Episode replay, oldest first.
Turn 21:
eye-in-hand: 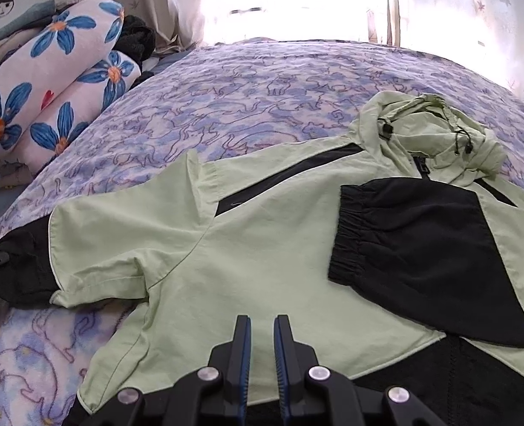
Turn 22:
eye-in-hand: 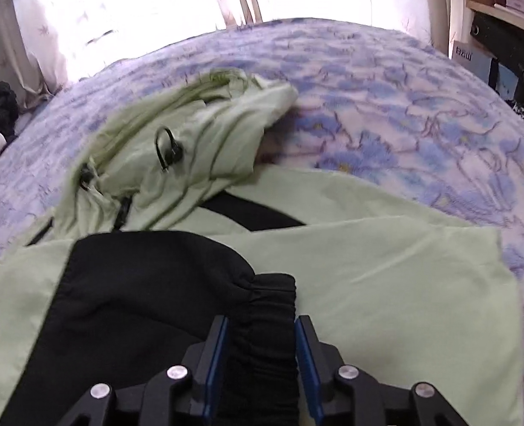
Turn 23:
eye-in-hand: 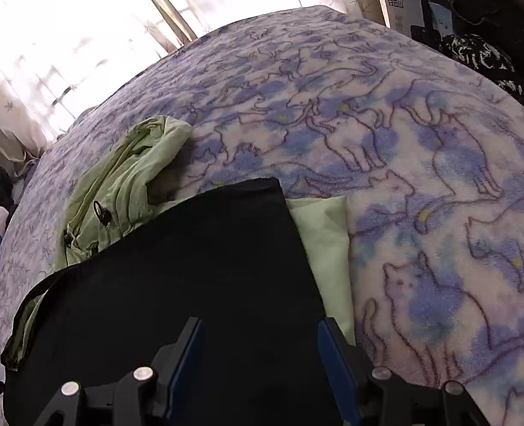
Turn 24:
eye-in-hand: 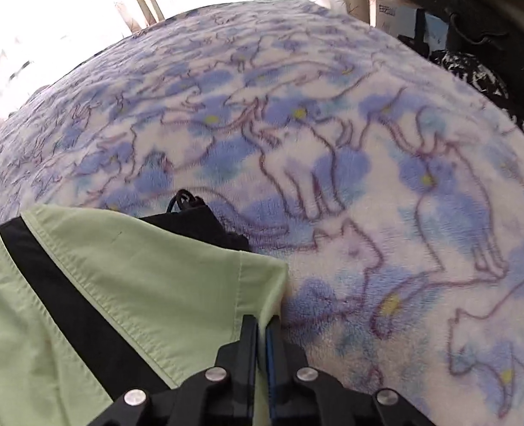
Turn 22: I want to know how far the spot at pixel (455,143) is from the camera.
The camera is 0.233 meters from the spot at pixel (455,143).
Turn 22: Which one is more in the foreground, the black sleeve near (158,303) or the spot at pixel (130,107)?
Pretty sure it's the black sleeve near (158,303).
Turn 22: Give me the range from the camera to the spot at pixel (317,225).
Estimated at 0.176 meters.
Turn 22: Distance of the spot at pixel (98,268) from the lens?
It's 0.157 meters away.
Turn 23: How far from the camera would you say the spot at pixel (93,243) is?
Its depth is about 0.319 meters.
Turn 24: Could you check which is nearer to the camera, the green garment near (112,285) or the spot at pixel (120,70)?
The closer one is the green garment near (112,285).
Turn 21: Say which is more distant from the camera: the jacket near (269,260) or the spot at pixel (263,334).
the jacket near (269,260)
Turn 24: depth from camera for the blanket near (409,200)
Roughly 0.151 meters from the viewpoint.
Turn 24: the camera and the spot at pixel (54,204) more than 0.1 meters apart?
yes
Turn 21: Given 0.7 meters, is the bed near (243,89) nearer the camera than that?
yes
